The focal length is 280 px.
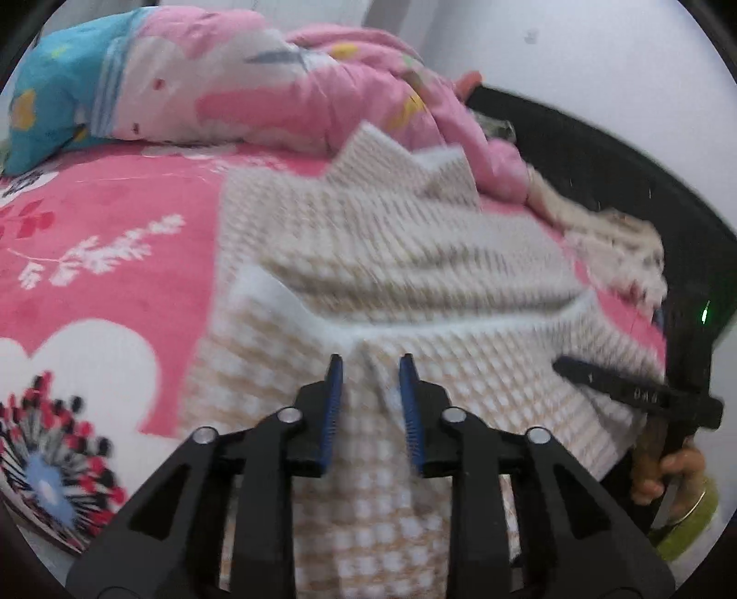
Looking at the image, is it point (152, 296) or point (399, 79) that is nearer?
point (152, 296)

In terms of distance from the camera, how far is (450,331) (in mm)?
178

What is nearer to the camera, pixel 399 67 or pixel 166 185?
pixel 166 185

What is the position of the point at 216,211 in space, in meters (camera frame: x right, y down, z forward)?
(-0.151, -0.081, 0.242)

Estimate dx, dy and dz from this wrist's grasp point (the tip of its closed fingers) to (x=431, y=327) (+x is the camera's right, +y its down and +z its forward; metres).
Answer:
(0.039, -0.013, 0.048)

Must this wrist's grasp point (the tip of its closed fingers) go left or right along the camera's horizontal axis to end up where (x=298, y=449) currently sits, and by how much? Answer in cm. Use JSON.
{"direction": "left", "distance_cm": 1.9}

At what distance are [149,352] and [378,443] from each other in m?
0.135

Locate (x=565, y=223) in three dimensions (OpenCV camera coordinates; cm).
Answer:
(50.1, -18.0, 58.5)

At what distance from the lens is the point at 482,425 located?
2.86 inches

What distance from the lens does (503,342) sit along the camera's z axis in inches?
7.27

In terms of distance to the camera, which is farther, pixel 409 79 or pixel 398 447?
pixel 409 79

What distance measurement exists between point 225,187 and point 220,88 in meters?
0.280

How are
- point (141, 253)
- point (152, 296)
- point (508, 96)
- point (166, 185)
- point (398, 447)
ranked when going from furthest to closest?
point (508, 96), point (166, 185), point (141, 253), point (152, 296), point (398, 447)

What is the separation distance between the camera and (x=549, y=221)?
62.1 cm

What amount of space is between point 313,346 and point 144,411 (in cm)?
9.9

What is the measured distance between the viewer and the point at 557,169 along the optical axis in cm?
85.6

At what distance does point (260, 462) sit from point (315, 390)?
37 millimetres

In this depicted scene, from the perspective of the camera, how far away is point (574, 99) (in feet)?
2.421

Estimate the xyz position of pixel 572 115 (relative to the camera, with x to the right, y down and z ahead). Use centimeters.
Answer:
(79.9, -70.2, 73.4)

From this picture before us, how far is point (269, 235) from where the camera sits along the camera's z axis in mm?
185

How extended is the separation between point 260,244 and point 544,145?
4.009 ft

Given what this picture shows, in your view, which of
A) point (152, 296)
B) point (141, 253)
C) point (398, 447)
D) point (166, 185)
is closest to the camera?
point (398, 447)

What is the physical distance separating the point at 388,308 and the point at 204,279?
5.10 inches

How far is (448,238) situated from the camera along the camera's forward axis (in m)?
0.241

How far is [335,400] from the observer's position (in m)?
0.092

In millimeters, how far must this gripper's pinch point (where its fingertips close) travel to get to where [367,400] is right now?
17

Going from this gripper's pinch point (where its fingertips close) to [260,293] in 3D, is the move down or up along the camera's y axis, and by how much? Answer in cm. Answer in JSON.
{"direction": "up", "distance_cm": 3.5}
